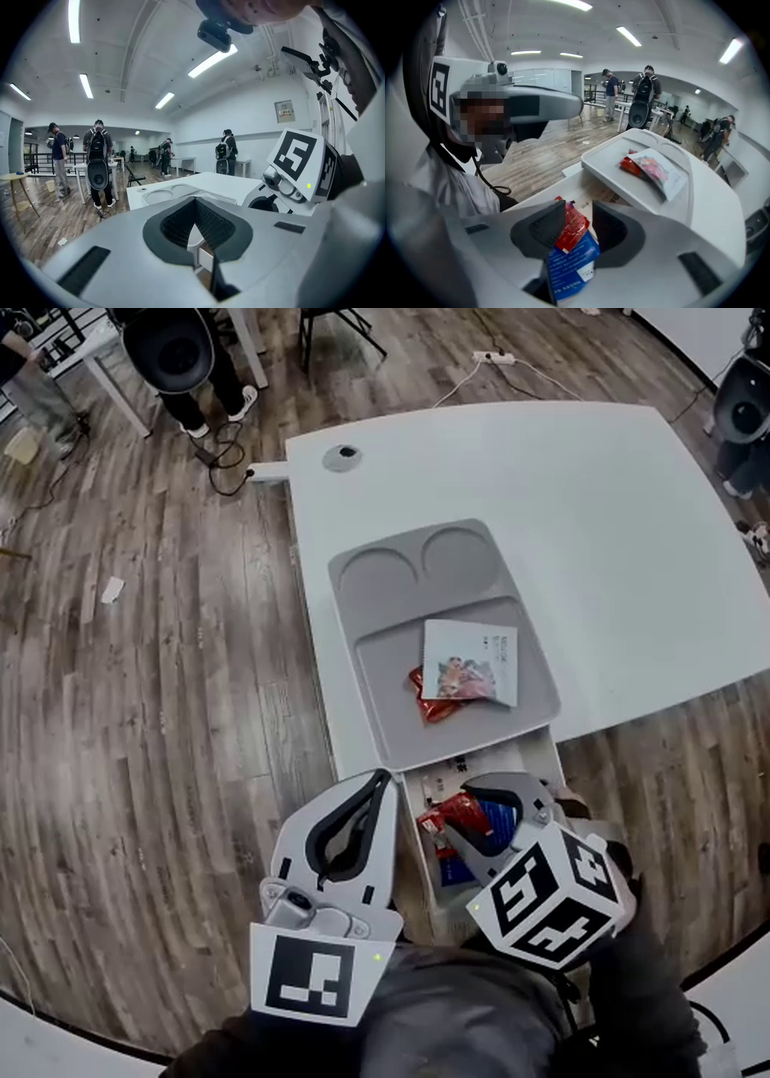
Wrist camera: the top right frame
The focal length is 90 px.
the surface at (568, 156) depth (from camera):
145.4 centimetres
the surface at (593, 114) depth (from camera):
348.0 centimetres
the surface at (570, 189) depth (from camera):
14.5 centimetres
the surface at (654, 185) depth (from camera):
10.4 centimetres
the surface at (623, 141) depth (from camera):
19.7 centimetres
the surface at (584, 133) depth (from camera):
210.9 centimetres
